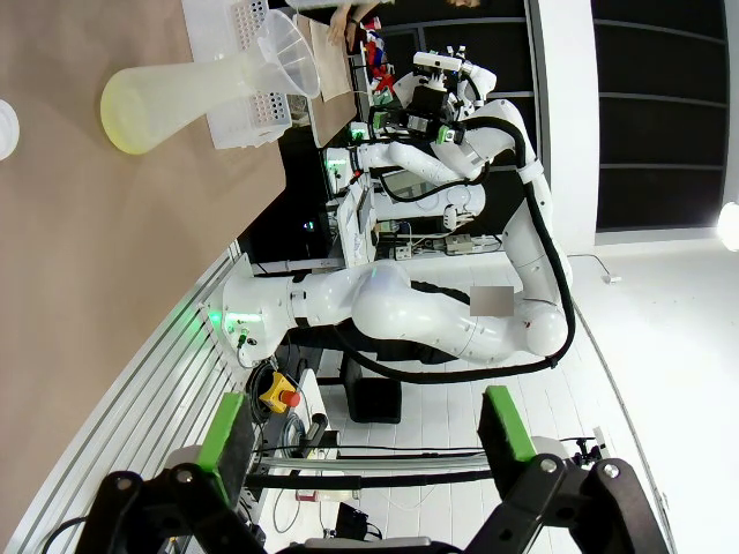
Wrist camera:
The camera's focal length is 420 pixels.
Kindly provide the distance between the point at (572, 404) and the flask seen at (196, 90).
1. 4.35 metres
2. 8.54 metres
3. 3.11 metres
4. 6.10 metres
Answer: 3
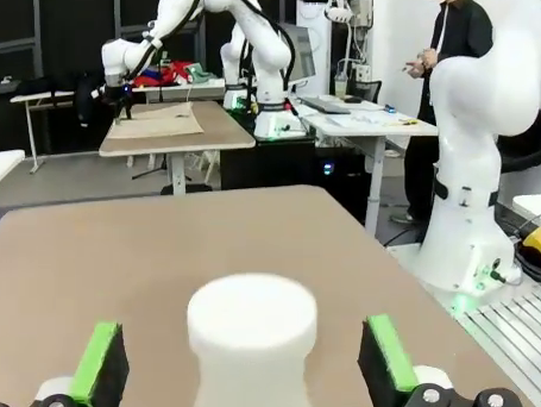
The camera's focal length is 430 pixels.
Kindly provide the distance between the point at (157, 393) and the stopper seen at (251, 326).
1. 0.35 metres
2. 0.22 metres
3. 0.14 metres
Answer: 2
